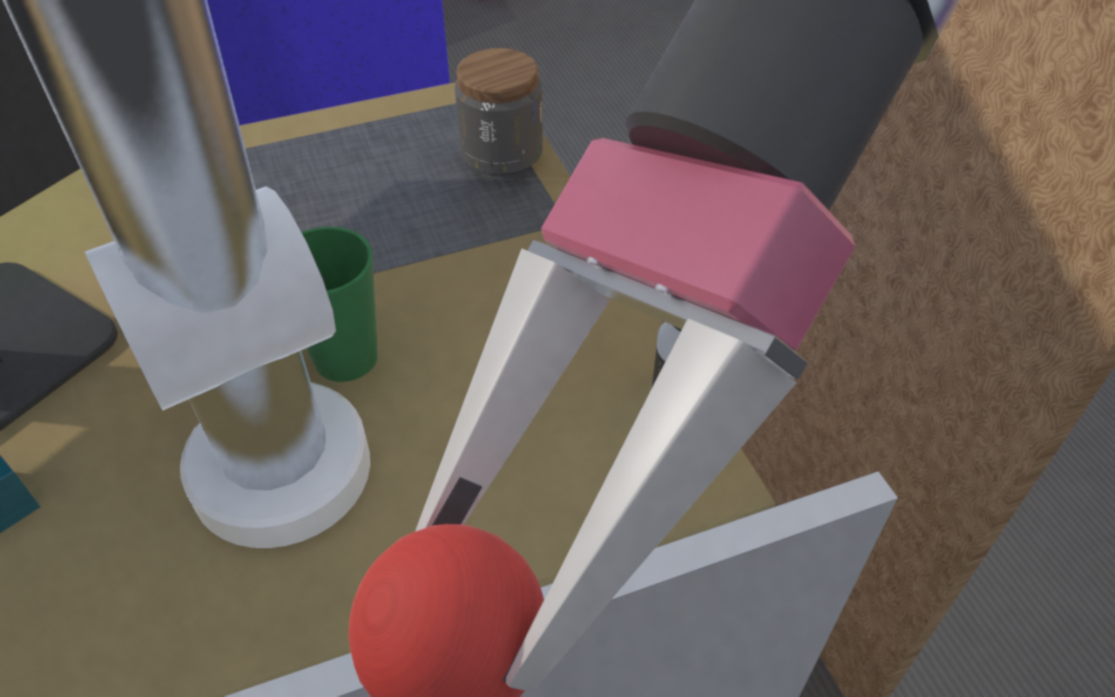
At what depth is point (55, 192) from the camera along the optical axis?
928 millimetres

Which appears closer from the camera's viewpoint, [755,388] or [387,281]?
[755,388]

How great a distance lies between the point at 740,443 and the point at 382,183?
0.738 metres

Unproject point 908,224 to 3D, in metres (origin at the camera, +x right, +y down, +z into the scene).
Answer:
(0.329, -0.116, 0.864)

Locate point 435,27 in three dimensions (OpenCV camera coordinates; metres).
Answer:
(-0.180, -0.475, 1.365)

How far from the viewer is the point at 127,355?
78.0 centimetres

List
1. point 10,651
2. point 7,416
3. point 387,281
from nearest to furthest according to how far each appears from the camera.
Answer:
point 10,651, point 7,416, point 387,281

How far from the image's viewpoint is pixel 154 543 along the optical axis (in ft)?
2.163

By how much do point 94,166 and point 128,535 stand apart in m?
0.335

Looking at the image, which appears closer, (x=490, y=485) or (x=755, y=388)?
(x=755, y=388)

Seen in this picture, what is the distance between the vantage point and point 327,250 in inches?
28.85

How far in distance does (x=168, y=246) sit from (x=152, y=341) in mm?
64

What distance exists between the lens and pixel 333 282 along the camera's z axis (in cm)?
75.4

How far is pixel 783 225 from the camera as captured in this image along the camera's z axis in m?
0.249

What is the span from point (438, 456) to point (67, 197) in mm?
508

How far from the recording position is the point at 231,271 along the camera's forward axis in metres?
0.499

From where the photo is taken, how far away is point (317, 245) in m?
0.727
